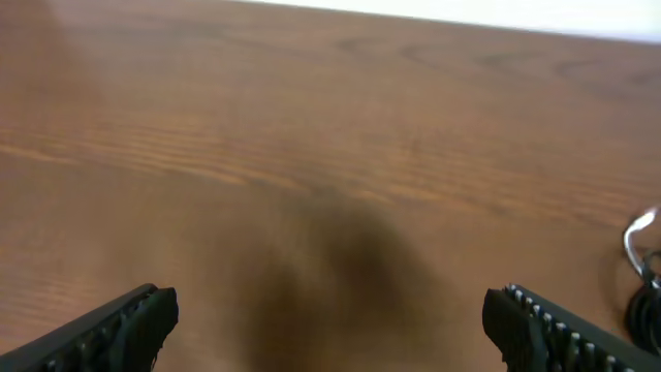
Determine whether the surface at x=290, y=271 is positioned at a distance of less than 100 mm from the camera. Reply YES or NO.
NO.
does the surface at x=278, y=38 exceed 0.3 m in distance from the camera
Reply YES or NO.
YES.
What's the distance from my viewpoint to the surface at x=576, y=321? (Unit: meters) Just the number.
0.07
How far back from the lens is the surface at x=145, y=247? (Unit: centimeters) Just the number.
26
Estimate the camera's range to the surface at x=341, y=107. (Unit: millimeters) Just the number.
377
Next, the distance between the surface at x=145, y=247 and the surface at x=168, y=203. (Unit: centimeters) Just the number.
4
